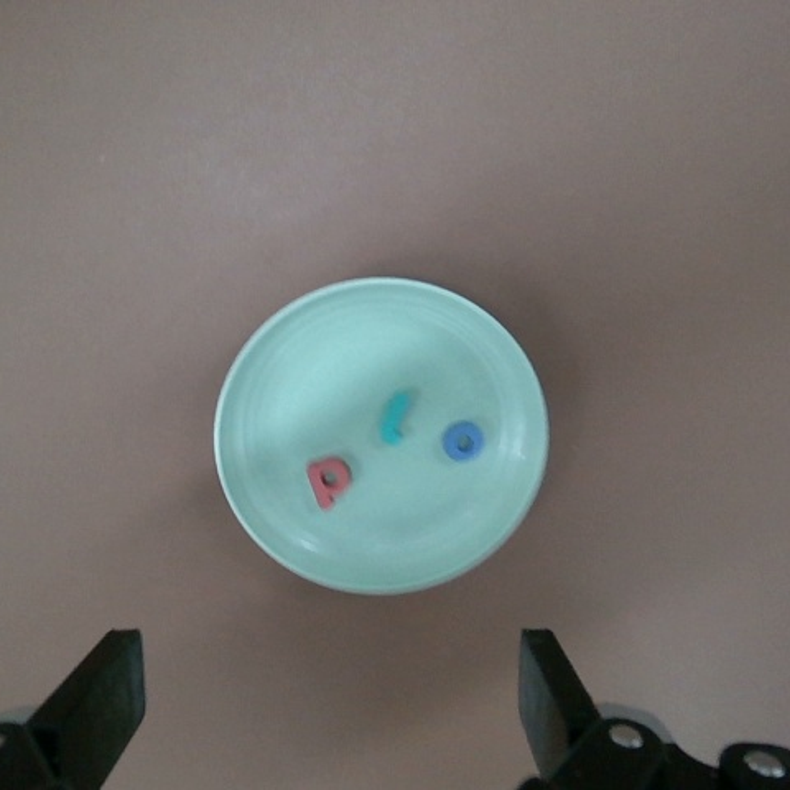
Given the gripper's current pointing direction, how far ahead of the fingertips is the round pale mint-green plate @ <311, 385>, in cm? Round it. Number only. 23
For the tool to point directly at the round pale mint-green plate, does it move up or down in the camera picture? up
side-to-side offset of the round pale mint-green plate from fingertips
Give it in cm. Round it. 3 to the left
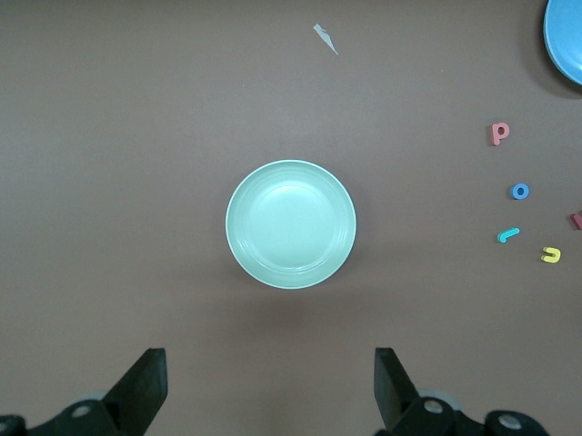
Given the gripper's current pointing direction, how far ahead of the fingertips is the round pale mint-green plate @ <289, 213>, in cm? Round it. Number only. 39
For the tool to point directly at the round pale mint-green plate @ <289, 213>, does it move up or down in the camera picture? up
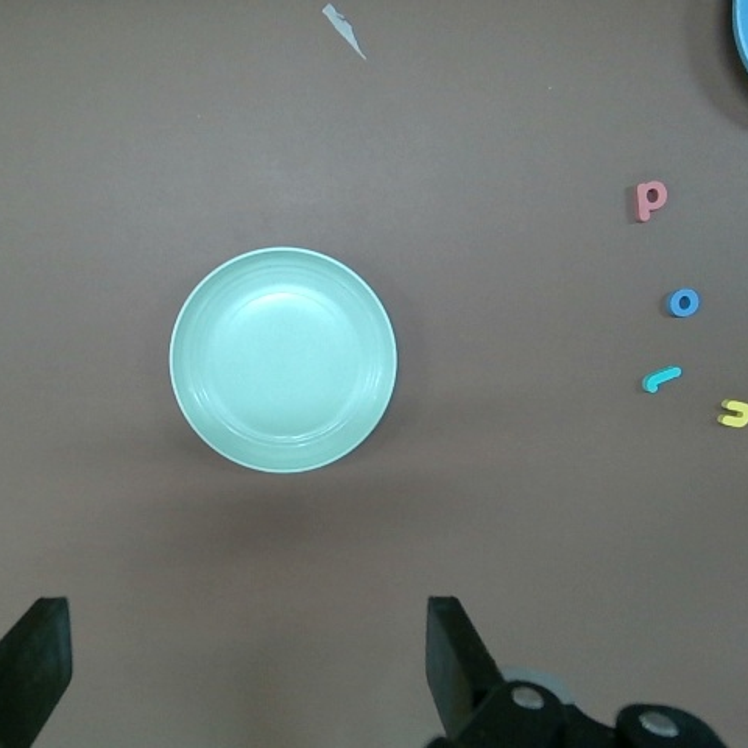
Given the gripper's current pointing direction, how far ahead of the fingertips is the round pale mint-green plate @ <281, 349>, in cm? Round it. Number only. 38
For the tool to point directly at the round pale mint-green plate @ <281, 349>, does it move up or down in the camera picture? up
